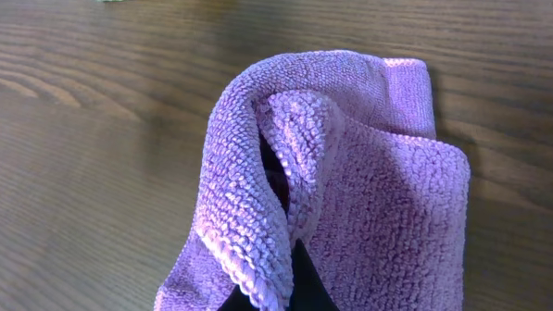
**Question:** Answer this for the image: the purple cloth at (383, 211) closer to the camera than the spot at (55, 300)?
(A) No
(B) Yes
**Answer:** (B)

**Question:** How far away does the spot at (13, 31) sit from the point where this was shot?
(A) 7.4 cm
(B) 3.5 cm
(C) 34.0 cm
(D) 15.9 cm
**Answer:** (C)

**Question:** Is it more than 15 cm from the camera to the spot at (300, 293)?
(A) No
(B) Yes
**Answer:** (A)

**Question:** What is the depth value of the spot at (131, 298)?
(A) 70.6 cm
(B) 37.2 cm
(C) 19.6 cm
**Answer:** (C)

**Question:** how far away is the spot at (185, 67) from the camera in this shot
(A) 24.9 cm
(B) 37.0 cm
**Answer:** (A)

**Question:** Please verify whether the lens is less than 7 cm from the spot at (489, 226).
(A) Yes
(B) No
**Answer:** (B)

